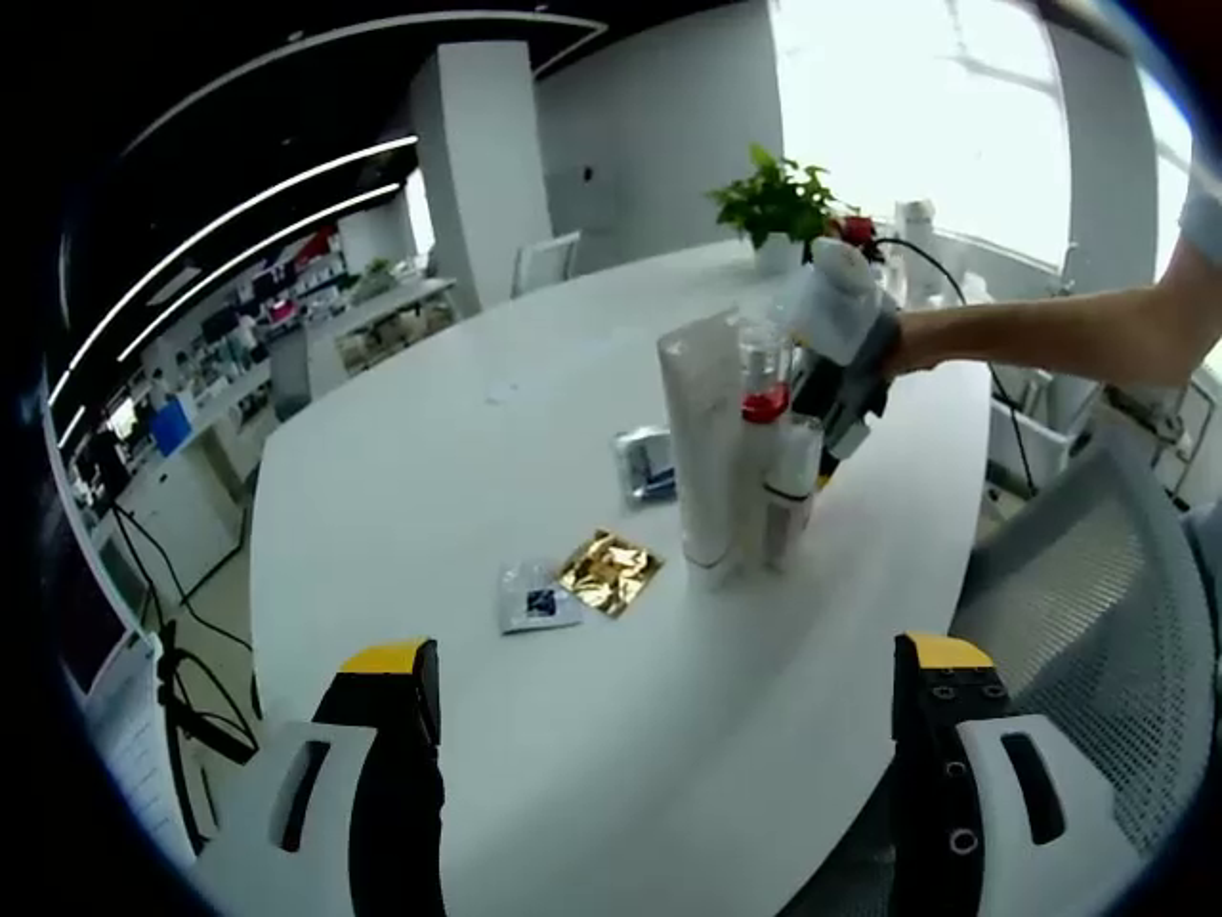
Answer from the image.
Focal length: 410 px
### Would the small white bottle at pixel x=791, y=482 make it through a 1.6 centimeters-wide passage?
Nope.

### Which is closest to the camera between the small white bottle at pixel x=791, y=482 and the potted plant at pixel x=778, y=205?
The small white bottle.

